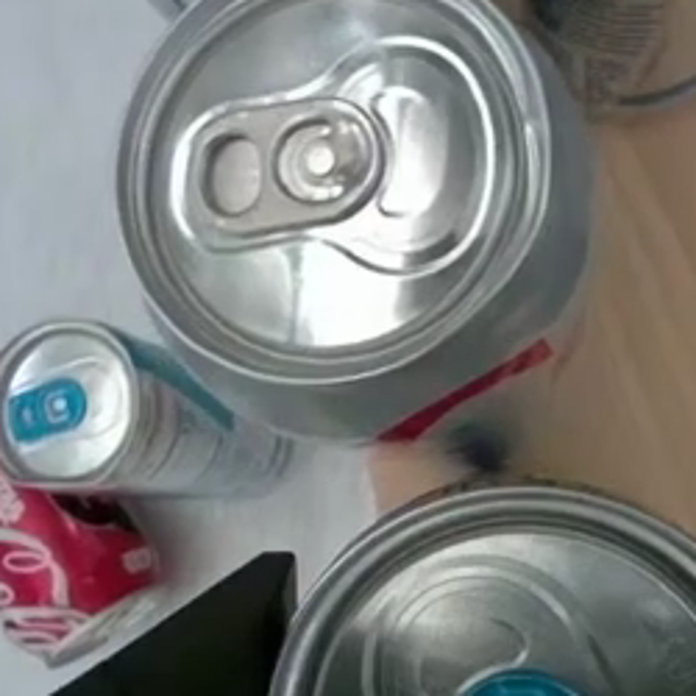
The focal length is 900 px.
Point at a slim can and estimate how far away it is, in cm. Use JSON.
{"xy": [104, 421], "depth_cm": 25.8}
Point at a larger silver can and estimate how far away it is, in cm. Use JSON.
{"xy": [357, 148], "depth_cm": 10.7}
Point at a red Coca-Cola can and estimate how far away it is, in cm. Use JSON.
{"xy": [54, 552], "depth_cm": 33.4}
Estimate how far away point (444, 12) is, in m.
0.107
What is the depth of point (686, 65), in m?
0.199
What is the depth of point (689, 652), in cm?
8.7
